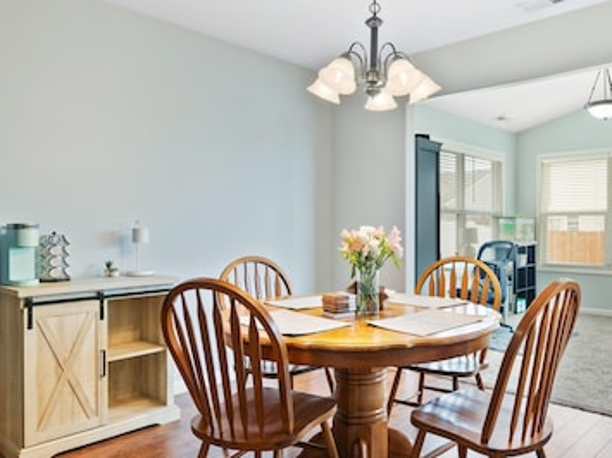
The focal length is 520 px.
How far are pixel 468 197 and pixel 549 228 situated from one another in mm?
1461

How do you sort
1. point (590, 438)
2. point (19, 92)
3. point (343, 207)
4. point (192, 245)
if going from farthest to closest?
1. point (343, 207)
2. point (192, 245)
3. point (19, 92)
4. point (590, 438)

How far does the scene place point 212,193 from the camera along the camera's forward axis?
155 inches

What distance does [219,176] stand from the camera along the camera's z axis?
3978 millimetres

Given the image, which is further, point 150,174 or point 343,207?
point 343,207

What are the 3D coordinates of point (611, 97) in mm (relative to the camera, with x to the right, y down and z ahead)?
(3707, -1604, 5819)

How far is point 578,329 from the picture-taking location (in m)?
5.49

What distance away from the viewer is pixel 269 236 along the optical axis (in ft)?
14.0

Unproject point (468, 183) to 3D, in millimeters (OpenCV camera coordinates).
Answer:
(2203, -616, 6721)

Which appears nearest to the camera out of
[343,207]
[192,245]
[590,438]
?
[590,438]

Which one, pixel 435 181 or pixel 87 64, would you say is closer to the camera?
pixel 87 64

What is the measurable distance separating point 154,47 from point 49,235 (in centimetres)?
140

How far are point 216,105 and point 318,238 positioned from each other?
1.45m

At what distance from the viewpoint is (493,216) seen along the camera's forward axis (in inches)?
281

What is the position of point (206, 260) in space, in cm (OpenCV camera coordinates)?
(-70, 23, 390)

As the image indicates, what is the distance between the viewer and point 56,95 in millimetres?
3241

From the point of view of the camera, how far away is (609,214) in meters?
6.45

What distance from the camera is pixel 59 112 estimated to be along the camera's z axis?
3.25m

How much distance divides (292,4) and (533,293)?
554 centimetres

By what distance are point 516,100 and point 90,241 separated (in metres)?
5.07

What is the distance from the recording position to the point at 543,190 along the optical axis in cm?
721

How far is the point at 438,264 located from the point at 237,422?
1592mm

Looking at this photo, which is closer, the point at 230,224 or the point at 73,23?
the point at 73,23
